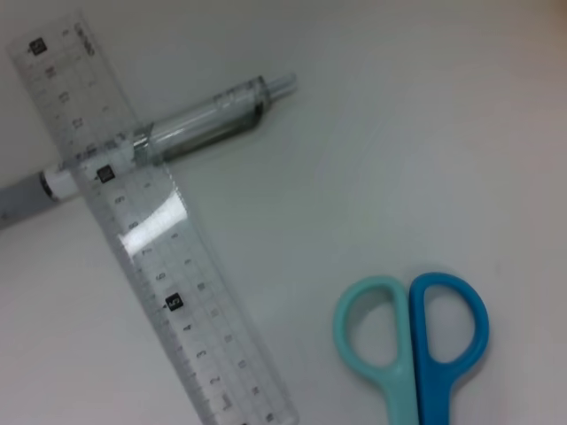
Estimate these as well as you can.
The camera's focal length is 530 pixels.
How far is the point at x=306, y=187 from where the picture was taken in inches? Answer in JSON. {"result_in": 7.7}
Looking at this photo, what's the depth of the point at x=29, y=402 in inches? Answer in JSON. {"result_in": 7.3}
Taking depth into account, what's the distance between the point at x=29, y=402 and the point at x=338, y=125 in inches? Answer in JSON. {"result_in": 5.7}
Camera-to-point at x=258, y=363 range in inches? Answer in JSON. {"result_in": 7.3}
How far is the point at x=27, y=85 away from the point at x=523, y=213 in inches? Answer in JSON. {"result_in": 7.3}
